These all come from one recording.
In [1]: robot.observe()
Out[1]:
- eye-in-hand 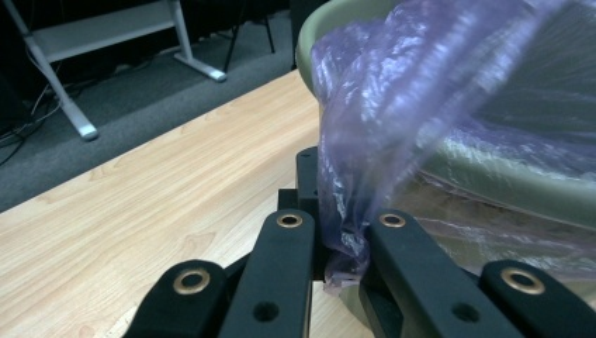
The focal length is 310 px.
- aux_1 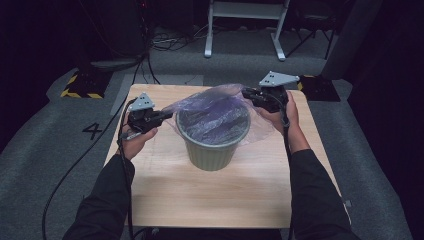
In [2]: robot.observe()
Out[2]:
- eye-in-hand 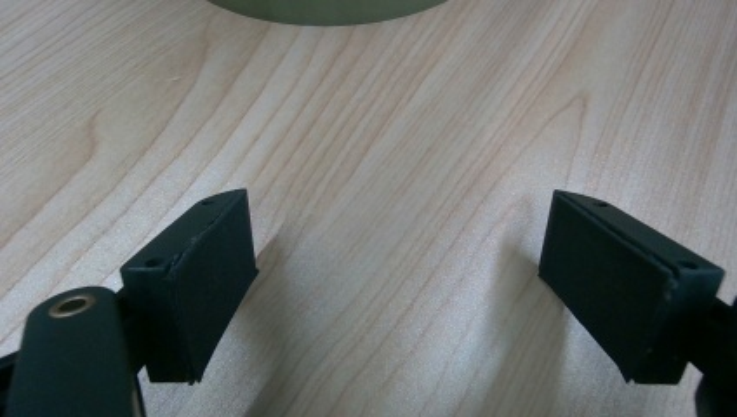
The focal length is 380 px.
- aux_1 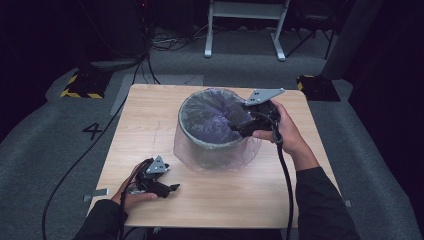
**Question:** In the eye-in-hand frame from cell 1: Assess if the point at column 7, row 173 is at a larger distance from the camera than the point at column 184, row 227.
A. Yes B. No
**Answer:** A

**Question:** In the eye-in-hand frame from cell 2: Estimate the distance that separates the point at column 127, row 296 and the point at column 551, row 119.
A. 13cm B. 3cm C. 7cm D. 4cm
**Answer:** A

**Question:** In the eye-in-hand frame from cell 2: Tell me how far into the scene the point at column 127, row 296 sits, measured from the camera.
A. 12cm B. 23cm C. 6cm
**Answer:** C

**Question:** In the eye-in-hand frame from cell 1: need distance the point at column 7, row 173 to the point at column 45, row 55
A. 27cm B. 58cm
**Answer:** B

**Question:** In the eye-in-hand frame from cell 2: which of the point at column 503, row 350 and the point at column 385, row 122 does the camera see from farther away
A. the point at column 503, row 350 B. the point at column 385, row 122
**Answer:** B

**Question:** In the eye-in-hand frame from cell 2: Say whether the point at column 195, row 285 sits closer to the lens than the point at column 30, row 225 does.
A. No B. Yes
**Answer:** B

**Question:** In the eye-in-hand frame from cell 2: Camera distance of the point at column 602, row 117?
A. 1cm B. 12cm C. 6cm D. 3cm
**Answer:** B

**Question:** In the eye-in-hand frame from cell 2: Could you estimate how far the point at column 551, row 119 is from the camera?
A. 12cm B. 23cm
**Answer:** A

